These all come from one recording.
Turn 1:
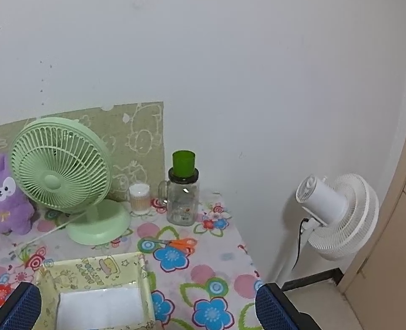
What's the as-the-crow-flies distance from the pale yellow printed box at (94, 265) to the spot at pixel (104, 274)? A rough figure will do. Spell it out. Three centimetres.
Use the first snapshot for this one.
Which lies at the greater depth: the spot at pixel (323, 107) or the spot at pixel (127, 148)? The spot at pixel (323, 107).
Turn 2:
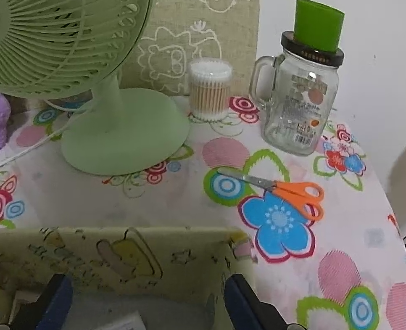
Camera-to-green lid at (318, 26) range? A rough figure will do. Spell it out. Twenty-two centimetres.
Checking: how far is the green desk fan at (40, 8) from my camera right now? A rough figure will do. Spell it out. Eleven centimetres.
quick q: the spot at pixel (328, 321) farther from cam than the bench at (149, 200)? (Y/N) N.
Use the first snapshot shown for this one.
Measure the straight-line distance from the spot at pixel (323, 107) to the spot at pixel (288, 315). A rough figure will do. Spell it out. Eighty-three centimetres.
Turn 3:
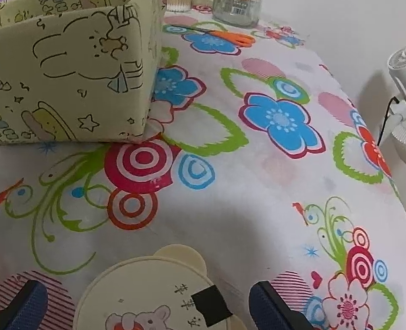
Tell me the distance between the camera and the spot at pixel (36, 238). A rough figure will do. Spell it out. Twelve centimetres.
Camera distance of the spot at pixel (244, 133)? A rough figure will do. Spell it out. Twenty centimetres.
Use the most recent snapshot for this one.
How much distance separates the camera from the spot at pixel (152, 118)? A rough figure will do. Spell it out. Twenty centimetres.
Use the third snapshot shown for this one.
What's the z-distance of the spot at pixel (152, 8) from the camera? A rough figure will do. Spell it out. Sixteen centimetres.
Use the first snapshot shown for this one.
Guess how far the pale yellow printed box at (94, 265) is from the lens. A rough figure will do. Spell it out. Forty-one centimetres.
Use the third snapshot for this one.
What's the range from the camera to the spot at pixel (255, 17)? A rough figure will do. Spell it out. Thirty-nine centimetres.
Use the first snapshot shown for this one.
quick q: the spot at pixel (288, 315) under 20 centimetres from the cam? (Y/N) Y.
